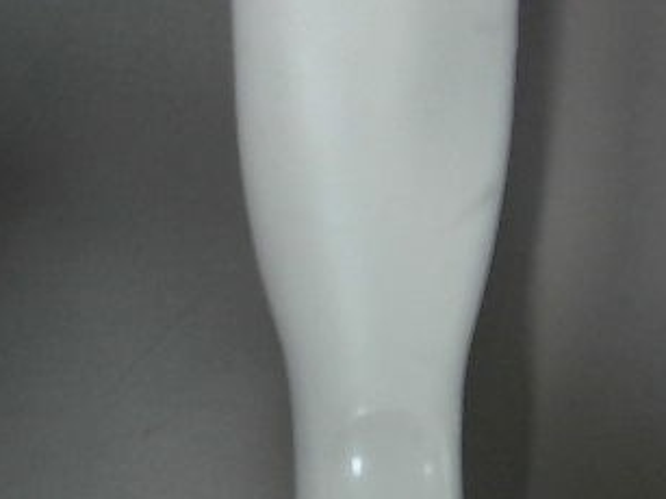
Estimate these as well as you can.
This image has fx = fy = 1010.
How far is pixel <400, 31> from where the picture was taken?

Approximately 138 millimeters.

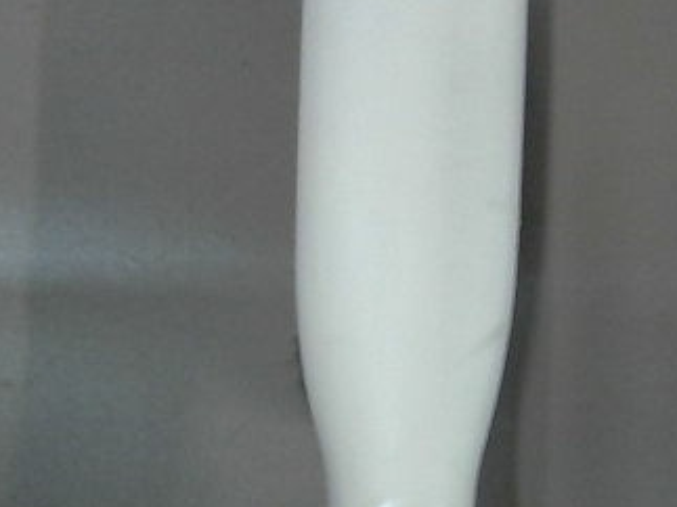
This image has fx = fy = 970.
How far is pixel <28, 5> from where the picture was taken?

Approximately 218 millimeters.

